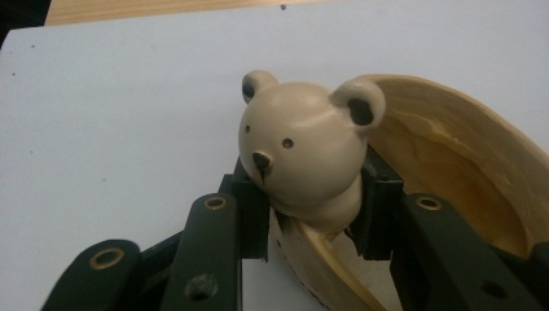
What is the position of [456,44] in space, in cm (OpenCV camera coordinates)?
(13.5, -8.3, 20.8)

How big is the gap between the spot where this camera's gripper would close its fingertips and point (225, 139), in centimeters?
6.9

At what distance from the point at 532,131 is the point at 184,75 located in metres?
0.23

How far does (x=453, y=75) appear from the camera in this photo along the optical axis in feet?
0.64

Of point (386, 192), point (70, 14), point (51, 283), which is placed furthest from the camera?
point (70, 14)

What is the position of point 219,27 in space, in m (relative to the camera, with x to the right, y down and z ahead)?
(-0.042, -0.096, 0.211)

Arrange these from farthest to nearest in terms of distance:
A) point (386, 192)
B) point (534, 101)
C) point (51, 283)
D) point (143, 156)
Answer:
point (534, 101)
point (143, 156)
point (51, 283)
point (386, 192)

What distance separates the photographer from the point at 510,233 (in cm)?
7.5

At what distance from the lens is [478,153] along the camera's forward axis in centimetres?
7.7

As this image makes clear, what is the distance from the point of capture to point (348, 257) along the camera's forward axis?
0.12 m

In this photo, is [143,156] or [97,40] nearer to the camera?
[143,156]

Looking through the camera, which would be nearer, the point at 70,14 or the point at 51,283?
the point at 51,283

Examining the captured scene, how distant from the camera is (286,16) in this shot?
0.22m

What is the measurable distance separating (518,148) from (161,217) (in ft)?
0.48

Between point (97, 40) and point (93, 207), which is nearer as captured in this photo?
point (93, 207)

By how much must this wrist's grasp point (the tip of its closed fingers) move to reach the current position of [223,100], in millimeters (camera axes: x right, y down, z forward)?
(-43, -37, 69)

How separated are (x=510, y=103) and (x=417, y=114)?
0.508ft

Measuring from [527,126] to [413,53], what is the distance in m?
0.09

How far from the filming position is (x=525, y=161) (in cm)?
6.8

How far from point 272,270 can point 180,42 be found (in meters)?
0.17

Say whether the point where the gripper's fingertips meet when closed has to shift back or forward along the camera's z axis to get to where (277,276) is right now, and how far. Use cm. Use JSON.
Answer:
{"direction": "forward", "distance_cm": 2.2}

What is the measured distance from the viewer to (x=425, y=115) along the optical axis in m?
0.08

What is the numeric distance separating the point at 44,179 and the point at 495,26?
32.6 centimetres

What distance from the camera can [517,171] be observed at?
0.230ft

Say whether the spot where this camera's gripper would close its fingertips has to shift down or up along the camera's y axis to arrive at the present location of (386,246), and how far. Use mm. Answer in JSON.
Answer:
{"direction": "down", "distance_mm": 23}

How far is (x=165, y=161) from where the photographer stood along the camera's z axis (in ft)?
0.53

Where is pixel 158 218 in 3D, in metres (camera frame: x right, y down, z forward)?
(-0.060, 0.032, 0.145)
